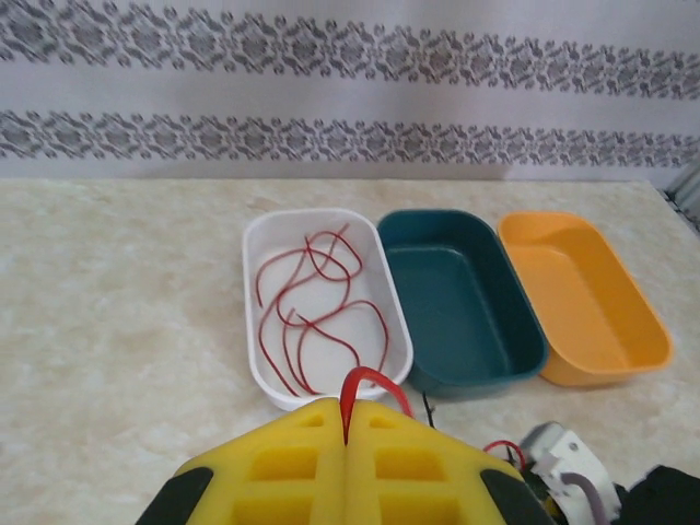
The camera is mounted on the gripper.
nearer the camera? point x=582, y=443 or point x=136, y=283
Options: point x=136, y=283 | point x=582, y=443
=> point x=582, y=443
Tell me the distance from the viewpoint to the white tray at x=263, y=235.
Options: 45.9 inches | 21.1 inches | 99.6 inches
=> 21.1 inches
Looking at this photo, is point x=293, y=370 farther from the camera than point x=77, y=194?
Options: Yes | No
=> No
